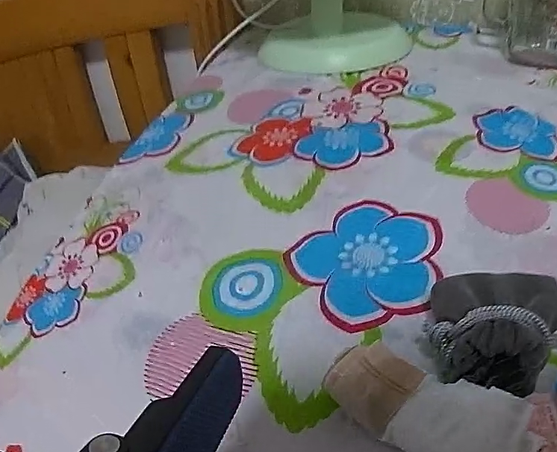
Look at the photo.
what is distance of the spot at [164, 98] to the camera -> around 69.4 centimeters
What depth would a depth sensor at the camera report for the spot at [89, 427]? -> around 19.0 centimeters
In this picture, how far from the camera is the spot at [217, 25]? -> around 58.5 centimeters
